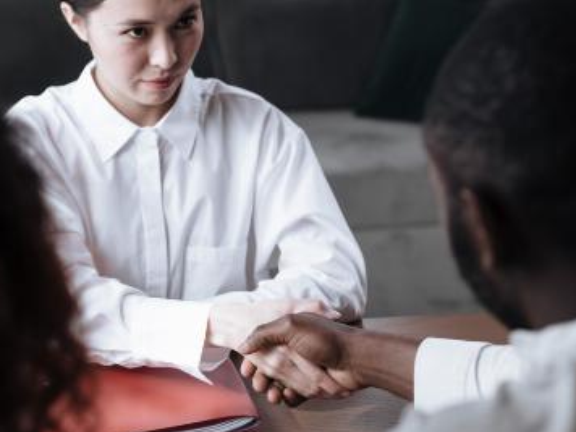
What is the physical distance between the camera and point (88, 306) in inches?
62.3

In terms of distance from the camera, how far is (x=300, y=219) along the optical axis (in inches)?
72.3

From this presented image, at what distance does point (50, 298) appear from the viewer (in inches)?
28.2

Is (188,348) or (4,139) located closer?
(4,139)

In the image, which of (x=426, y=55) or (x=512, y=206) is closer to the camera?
(x=512, y=206)

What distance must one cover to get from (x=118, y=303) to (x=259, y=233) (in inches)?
14.1

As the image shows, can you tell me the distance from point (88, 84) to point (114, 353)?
19.4 inches

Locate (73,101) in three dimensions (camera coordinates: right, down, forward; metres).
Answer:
(-0.31, -0.17, 1.83)

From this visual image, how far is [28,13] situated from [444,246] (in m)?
1.35

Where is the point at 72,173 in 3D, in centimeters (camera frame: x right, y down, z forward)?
(-30, -6, 178)

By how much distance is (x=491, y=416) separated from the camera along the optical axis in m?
0.74

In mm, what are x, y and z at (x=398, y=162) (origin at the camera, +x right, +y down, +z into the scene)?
(298, -144, 3460)

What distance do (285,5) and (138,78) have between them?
218 cm

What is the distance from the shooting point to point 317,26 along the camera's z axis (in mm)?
3890

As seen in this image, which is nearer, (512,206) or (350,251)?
(512,206)

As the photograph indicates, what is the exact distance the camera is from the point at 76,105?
1823 mm

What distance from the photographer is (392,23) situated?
390 cm

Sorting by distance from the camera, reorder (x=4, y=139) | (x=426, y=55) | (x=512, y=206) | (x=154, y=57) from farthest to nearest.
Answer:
(x=426, y=55) > (x=154, y=57) > (x=512, y=206) > (x=4, y=139)

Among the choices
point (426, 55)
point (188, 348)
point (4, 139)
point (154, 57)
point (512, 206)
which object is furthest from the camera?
point (426, 55)

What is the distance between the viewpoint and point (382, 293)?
3466mm

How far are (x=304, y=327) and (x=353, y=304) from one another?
18 centimetres

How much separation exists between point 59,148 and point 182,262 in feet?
0.80

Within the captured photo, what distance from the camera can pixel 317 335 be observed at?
152cm
